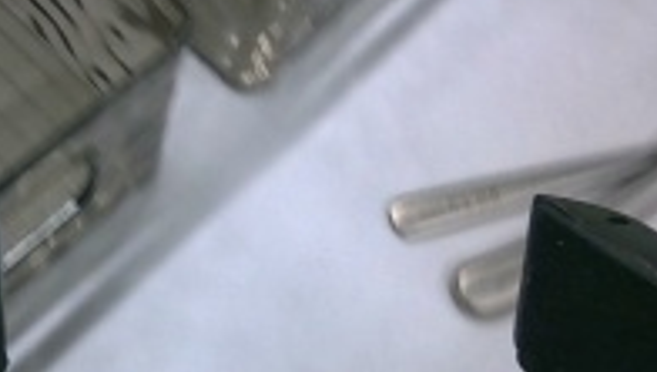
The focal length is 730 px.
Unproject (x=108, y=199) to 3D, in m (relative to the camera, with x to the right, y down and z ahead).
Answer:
(-0.064, 0.004, 0.205)

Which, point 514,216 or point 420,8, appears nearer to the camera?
point 514,216

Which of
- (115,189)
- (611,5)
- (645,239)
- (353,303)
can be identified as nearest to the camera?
(645,239)

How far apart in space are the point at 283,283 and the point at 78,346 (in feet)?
0.212

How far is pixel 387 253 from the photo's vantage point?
0.240 m

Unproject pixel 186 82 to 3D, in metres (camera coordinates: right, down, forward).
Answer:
(-0.049, -0.035, 0.242)

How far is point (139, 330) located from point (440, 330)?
94mm

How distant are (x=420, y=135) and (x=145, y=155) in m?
0.100

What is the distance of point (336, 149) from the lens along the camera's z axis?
249 millimetres

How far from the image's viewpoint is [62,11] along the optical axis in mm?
205

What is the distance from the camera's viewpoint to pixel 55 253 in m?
0.200

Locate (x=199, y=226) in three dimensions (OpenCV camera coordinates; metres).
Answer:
(-0.041, 0.013, 0.225)

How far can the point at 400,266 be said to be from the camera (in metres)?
0.240

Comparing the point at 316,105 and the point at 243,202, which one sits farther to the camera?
the point at 316,105

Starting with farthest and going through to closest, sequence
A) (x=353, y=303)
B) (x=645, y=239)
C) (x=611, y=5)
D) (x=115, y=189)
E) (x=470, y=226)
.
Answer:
(x=611, y=5) → (x=470, y=226) → (x=353, y=303) → (x=115, y=189) → (x=645, y=239)

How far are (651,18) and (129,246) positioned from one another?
0.225 metres

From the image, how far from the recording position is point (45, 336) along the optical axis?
19.8 cm

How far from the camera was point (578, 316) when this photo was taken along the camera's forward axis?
95 mm

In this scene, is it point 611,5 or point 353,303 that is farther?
point 611,5

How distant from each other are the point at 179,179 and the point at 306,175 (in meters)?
0.042

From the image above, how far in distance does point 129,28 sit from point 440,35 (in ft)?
0.436

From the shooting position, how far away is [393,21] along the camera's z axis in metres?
0.276

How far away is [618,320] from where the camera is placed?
0.291 ft
